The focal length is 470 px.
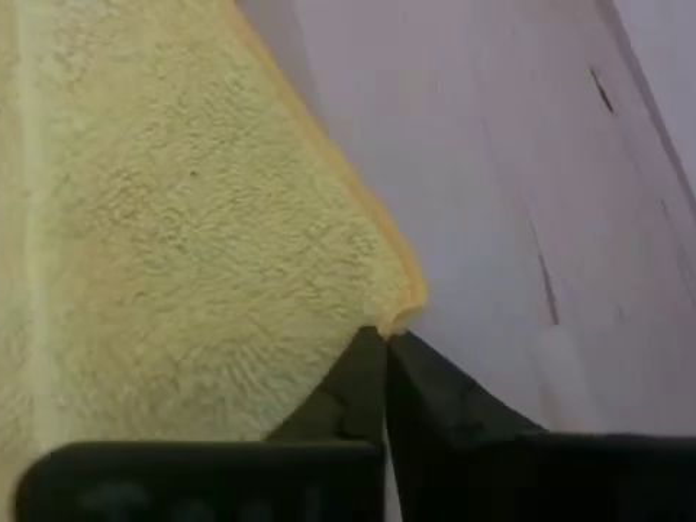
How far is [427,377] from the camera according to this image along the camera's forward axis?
7.8 cm

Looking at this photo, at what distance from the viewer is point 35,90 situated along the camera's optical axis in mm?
113

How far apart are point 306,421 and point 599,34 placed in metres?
0.13

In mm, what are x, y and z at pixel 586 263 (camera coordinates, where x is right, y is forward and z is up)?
(59, 118, -1)

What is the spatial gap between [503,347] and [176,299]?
0.08 m

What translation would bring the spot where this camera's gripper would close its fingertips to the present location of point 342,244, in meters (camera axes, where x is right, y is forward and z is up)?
(-0.008, 0.003, 0.023)

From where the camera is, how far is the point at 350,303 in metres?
0.11

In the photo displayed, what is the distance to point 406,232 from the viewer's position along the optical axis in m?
0.12

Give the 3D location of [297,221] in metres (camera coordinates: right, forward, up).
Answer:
(-0.012, 0.113, 0.010)

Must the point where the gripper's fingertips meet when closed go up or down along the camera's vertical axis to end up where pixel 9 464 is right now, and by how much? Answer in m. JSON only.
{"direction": "down", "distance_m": 0.026}

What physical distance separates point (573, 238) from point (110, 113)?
0.12 metres

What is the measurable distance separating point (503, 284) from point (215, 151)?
0.255 feet

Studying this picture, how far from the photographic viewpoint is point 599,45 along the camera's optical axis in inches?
5.13

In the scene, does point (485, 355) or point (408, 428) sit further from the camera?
point (485, 355)

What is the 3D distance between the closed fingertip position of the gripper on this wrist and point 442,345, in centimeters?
1.6

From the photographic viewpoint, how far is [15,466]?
0.328 ft

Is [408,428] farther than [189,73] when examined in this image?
No

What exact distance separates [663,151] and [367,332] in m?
0.09

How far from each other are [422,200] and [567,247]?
0.124 ft

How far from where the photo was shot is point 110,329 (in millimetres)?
106

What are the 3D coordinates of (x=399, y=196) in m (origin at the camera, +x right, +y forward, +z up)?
(0.013, 0.120, 0.016)

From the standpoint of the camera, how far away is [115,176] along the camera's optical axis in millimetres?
111

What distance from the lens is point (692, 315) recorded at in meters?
0.12

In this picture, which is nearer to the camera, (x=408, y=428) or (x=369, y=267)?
(x=408, y=428)

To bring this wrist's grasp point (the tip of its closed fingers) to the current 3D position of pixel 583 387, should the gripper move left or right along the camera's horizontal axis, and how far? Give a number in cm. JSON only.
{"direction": "right", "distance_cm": 4.9}
